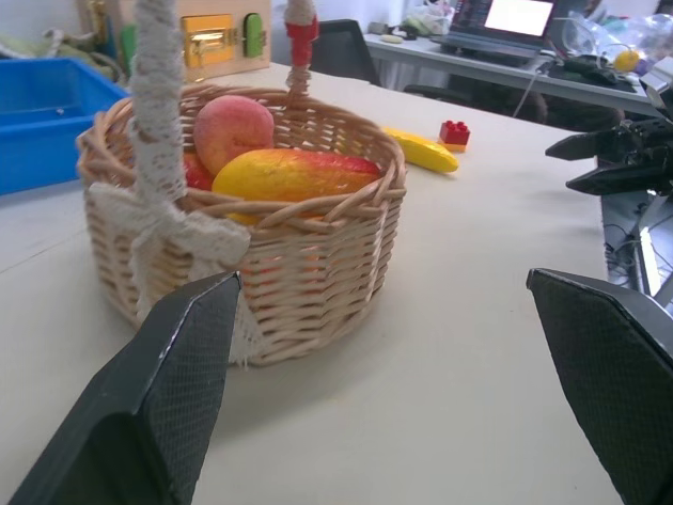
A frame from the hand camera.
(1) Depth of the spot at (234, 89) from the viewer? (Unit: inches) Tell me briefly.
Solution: The spot at (234, 89) is at a depth of 12.8 inches.
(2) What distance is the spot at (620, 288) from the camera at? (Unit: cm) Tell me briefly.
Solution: The camera sees the spot at (620, 288) at a depth of 7.6 centimetres.
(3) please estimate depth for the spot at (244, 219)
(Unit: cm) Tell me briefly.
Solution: The distance from the camera to the spot at (244, 219) is 18.3 centimetres.
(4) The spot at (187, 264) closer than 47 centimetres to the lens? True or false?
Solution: true
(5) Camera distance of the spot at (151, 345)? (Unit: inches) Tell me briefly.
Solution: From where the picture was taken, the spot at (151, 345) is about 2.6 inches away.
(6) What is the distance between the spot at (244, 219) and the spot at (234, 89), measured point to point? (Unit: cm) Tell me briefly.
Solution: Straight-line distance, the spot at (244, 219) to the spot at (234, 89): 18.4 centimetres.
